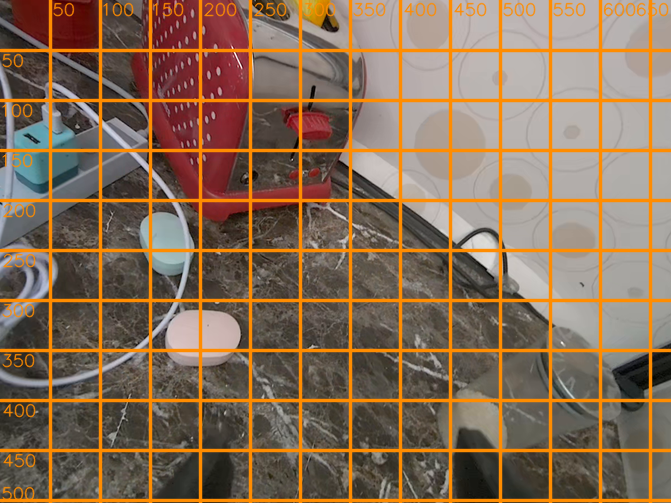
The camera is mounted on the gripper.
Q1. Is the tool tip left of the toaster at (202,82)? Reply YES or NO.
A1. NO

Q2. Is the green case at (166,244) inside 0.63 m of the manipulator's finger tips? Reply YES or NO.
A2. YES

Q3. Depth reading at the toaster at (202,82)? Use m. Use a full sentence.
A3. The toaster at (202,82) sits 0.341 m from the camera.

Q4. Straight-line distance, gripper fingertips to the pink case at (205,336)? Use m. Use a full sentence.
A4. The pink case at (205,336) sits 0.247 m from the gripper's fingertips.

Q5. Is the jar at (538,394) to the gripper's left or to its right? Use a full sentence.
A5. To center on the jar at (538,394), the arm must translate right.

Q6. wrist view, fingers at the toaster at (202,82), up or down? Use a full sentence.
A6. In the gripper's camera frame, the direction toward the toaster at (202,82) is up.

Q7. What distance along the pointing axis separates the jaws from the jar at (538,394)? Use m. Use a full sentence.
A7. Along the tool axis, the jar at (538,394) sits beyond the tool tip by 0.149 m.

